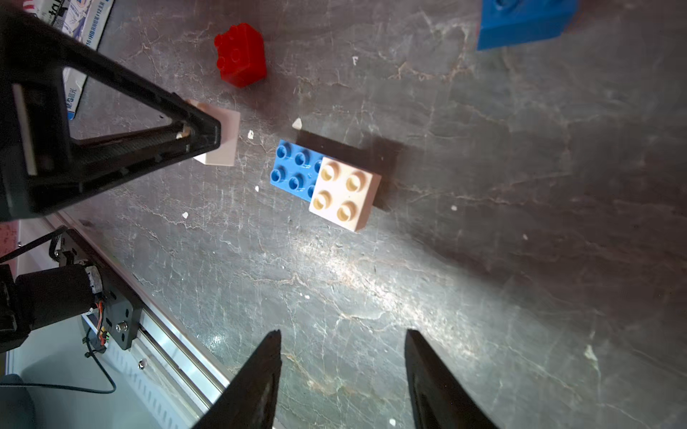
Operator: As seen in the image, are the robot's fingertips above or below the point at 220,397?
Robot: above
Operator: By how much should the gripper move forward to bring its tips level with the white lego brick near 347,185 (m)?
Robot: 0.060
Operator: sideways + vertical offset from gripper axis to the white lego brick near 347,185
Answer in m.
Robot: right 0.003, up 0.041
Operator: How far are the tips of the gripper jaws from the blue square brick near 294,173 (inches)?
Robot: 4.4
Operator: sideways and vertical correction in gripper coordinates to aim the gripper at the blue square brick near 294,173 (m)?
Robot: left 0.033, up 0.034
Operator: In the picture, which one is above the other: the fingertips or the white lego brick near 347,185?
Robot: the white lego brick near 347,185
